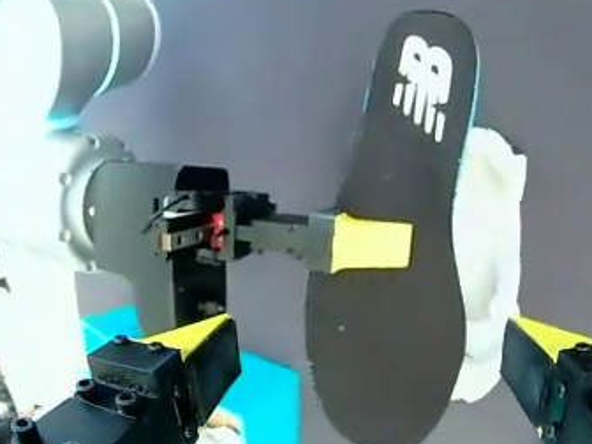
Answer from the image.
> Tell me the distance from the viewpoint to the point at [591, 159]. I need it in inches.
11.8 in
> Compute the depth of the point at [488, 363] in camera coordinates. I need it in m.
0.322 m
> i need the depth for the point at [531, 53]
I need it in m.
0.322 m
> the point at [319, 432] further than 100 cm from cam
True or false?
false
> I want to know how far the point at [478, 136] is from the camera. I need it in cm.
27.3 cm
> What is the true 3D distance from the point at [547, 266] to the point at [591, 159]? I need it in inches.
5.1 in
